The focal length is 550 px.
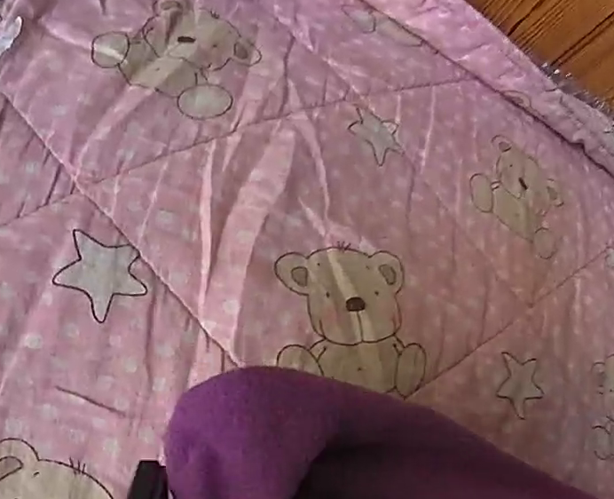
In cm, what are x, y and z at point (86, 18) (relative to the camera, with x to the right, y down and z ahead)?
(-8.1, -9.4, 18.8)

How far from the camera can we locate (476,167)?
0.827 ft

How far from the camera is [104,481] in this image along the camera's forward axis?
0.14 m

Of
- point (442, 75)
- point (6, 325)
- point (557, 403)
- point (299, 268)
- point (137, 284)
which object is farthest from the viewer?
point (442, 75)

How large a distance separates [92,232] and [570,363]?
219 mm

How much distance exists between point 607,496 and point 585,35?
0.26 meters

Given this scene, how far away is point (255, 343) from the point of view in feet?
0.56

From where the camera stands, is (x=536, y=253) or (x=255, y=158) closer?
(x=255, y=158)

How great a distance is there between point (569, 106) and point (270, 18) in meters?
0.17

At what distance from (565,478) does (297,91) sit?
0.674 feet

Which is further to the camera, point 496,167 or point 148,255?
point 496,167

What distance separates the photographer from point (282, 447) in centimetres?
10.5

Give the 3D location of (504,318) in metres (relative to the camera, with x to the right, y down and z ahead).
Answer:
(0.087, 0.027, 0.226)

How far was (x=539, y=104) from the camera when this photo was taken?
279mm

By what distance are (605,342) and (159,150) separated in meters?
0.24

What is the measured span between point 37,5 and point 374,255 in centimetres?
16.3

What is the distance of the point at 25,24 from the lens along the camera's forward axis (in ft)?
0.57

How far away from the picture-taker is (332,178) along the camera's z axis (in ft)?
0.69

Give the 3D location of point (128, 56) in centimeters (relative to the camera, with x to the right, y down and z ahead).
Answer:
(-6.4, -7.5, 19.0)

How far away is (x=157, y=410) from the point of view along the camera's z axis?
5.94 inches

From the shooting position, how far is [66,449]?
13.5 centimetres

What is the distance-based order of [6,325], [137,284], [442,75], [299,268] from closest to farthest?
1. [6,325]
2. [137,284]
3. [299,268]
4. [442,75]

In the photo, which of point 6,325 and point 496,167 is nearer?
point 6,325
